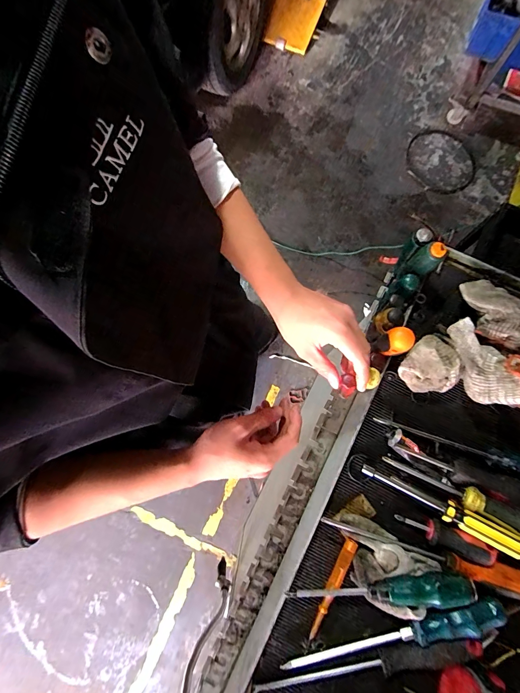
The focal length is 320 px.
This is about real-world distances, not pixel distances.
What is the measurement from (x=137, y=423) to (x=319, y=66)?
226.8 centimetres

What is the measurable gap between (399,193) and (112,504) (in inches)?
71.81

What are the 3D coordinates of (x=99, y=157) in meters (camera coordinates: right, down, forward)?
(-0.089, -0.105, 0.179)

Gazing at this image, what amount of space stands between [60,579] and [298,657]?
1.372 metres

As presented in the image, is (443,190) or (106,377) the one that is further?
(443,190)

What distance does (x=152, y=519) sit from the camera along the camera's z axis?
1.304m

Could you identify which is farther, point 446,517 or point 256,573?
point 256,573

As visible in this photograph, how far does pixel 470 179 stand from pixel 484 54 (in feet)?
1.927

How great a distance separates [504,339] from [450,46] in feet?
7.661

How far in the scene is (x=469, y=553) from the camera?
0.357 metres

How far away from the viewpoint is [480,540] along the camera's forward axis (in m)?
0.359

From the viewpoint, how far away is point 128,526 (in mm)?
1304

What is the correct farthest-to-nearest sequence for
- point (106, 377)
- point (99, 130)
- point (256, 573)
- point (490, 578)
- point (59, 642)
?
point (59, 642)
point (256, 573)
point (490, 578)
point (106, 377)
point (99, 130)

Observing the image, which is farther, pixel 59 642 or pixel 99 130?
pixel 59 642

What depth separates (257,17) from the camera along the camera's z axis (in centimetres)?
162.1

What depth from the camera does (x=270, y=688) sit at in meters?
0.351

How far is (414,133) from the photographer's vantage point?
5.554ft

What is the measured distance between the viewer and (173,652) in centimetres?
121.8

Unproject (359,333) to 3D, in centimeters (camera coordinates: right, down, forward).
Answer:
(10.7, -1.4, 34.5)

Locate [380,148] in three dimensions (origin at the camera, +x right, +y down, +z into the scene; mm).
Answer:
(630, -1037, 1676)

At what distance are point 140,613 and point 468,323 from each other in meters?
1.536

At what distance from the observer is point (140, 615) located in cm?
124.0

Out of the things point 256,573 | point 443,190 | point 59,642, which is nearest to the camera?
point 256,573
